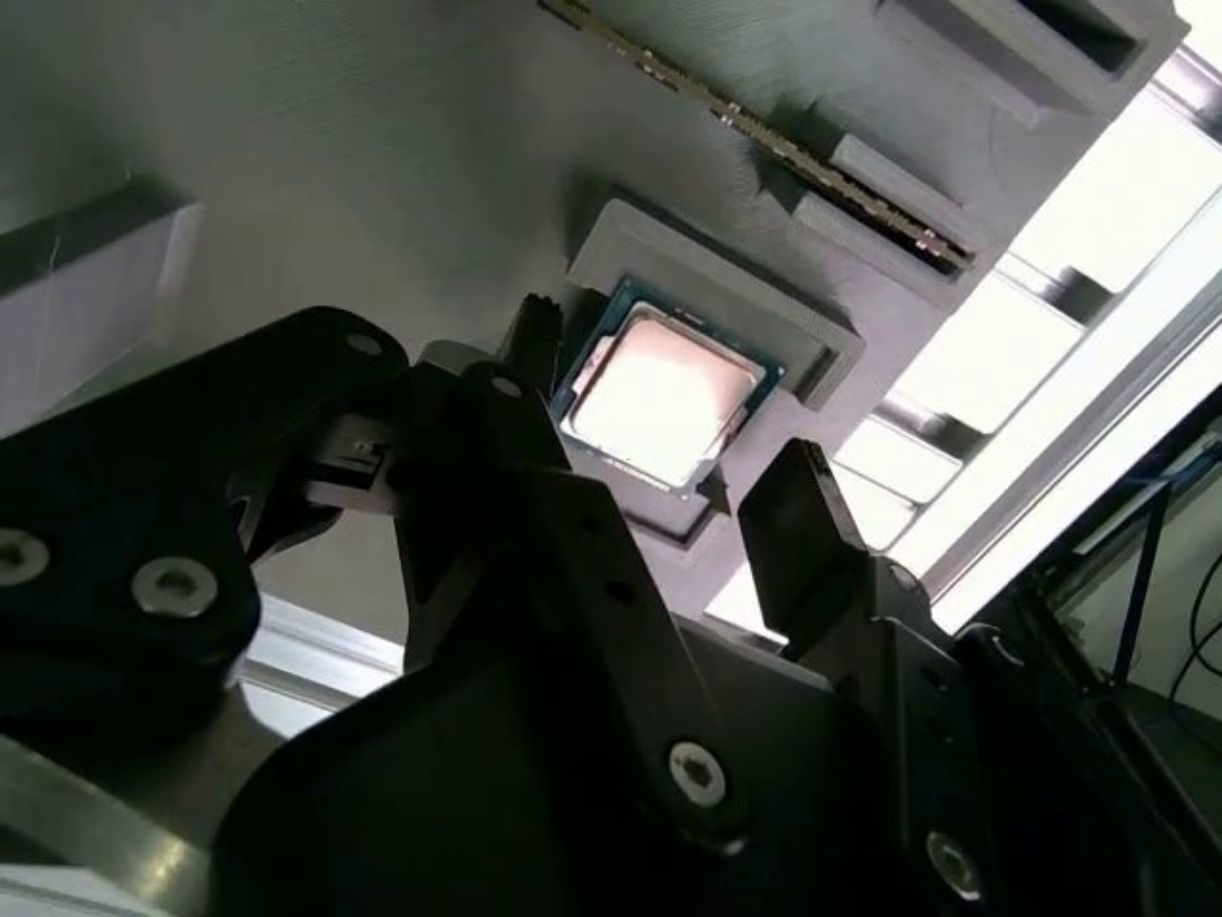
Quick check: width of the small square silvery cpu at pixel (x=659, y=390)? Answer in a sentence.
The span of the small square silvery cpu at pixel (x=659, y=390) from edge to edge is 3.6 cm.
